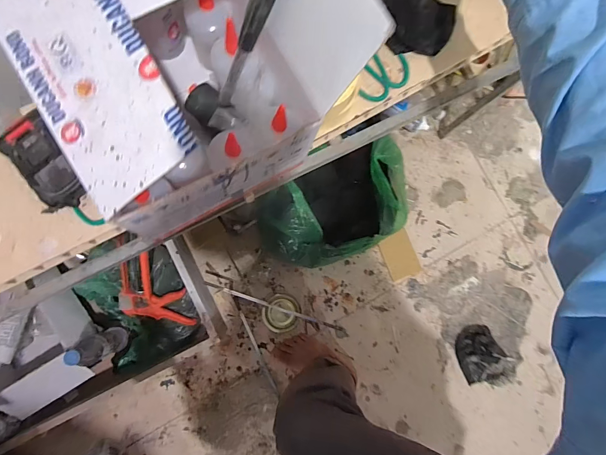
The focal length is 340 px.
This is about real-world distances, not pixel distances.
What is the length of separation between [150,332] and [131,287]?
0.129 metres

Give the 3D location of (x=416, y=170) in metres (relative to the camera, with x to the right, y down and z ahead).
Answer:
(0.352, -0.177, 1.057)

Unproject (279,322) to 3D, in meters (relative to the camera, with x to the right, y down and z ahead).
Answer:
(-0.059, 0.244, 0.872)

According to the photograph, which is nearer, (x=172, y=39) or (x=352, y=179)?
(x=172, y=39)

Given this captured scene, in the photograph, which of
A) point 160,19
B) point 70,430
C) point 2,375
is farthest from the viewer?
point 70,430

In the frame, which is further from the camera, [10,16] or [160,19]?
[160,19]

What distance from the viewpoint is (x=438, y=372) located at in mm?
988

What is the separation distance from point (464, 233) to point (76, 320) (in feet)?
3.561

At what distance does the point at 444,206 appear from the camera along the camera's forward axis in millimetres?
1049

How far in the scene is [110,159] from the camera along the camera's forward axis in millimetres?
295

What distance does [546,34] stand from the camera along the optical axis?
1.042 feet

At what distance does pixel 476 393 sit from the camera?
99.4cm

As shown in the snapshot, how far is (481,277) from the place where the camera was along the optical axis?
3.403 ft

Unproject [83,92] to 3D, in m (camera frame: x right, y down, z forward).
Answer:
(-0.195, -0.120, 0.307)

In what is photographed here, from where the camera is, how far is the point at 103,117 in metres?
0.301

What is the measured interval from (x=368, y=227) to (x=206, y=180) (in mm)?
554

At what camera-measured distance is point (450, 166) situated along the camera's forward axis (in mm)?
1066

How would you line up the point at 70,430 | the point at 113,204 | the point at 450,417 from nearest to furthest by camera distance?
1. the point at 113,204
2. the point at 70,430
3. the point at 450,417

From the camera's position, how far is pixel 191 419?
0.904 metres

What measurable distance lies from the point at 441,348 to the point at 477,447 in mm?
291

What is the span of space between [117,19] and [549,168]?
431mm

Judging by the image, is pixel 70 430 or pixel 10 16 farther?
pixel 70 430

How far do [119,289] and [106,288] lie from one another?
0.104 feet
